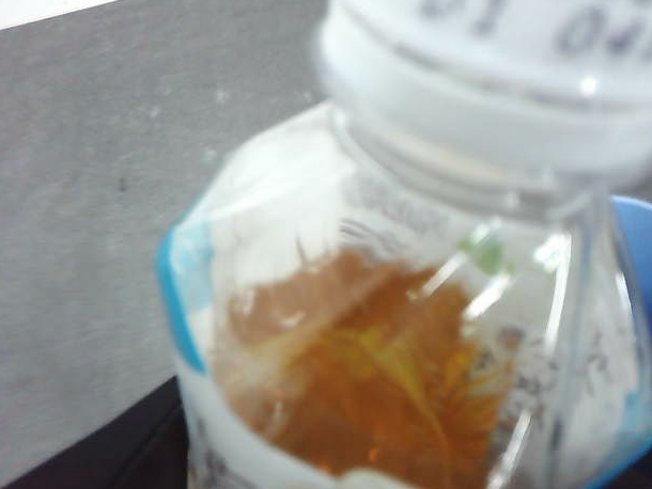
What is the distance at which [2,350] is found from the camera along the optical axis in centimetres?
33.6

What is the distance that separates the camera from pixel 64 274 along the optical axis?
0.364 meters

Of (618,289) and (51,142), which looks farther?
(51,142)

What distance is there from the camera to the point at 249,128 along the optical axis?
425 millimetres

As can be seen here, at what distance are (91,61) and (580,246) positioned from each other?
1.629 ft

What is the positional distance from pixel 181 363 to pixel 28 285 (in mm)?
317

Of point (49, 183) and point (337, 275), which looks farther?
point (49, 183)

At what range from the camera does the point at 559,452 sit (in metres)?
0.080

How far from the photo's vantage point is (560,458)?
7.6cm

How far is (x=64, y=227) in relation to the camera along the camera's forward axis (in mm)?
387

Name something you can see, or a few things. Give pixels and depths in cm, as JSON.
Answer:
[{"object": "bottle", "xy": [405, 342], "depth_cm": 14.3}]

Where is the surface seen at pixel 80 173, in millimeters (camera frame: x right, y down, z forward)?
(-209, -61, 418)

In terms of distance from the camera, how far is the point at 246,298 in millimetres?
148

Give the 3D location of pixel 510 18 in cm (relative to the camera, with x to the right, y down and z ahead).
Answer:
(12.7, -15.7, 33.8)

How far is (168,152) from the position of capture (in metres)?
0.420

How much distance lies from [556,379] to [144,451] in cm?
13.0

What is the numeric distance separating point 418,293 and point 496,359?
34 mm

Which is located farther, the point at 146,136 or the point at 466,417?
the point at 146,136
